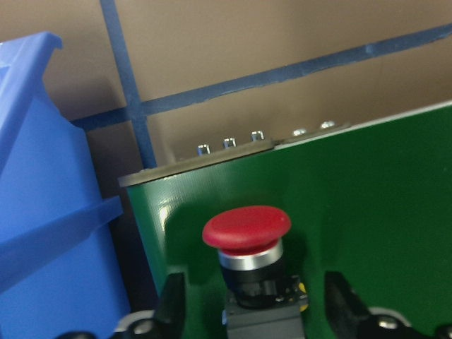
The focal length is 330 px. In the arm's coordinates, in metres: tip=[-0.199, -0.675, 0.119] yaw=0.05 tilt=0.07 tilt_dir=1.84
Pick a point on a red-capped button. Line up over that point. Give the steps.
Red-capped button: pixel (247, 229)
Where the gripper would land: (253, 288)
Offset right in the picture ≈ -0.002 m
Offset up in the picture ≈ 0.031 m
Picture right, in the arm's axes = (cos(yaw), sin(yaw)) = (cos(0.05), sin(0.05)) = (0.999, 0.050)
Picture up, in the arm's axes = (-sin(yaw), cos(yaw)) = (-0.050, 0.999)
Move = offset right × picture right + offset up × picture up = -0.002 × (0.999, 0.050) + 0.031 × (-0.050, 0.999) = (-0.004, 0.031) m
New position = tip + move = (-0.199, -0.675) + (-0.004, 0.031) = (-0.203, -0.644) m
Distance to move = √((-0.004)² + 0.031²) = 0.031 m
Lined up before moving (within 0.02 m)? 0.031 ≥ 0.02, so no
